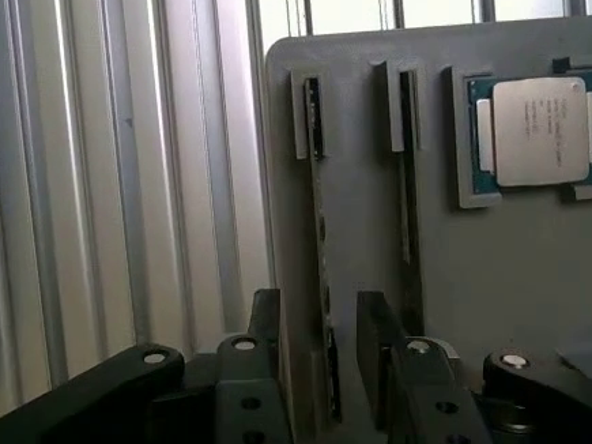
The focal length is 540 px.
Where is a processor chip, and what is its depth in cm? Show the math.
Pixel: (542, 143)
Edge pixels: (541, 77), (545, 185)
Apparent size = sqrt((545 - 541)**2 + (185 - 77)**2) = 108 px
Actual size ~ 4.3 cm
Depth = focal length * actual size / apparent size = 540 * 4.3 / 108 = 21.5 cm
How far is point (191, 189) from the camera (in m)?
0.239
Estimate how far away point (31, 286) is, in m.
0.240
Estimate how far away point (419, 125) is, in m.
0.205
